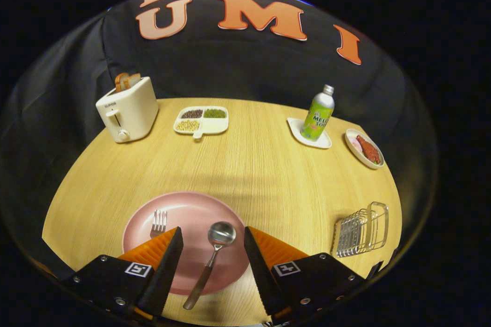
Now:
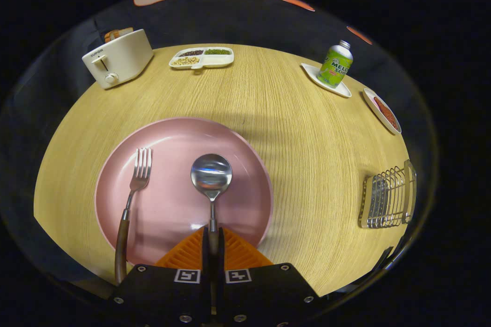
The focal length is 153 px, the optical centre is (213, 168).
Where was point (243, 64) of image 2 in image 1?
[236, 128]
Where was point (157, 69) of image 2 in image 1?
[163, 129]
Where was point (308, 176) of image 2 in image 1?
[282, 229]
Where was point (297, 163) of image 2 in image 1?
[274, 220]
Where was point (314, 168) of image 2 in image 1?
[287, 222]
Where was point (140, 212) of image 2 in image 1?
hidden
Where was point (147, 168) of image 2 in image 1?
[163, 225]
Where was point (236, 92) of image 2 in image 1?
[229, 162]
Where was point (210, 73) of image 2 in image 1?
[208, 141]
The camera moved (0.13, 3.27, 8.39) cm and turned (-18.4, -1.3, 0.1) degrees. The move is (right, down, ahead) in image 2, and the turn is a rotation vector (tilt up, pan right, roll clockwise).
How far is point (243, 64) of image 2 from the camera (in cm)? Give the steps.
Same point in image 1: (236, 128)
Lens distortion: too large to triangulate
Estimated depth ≈ 29.2 cm
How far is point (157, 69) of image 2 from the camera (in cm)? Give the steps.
Same point in image 1: (163, 129)
Lens distortion: too large to triangulate
Estimated depth ≈ 30.3 cm
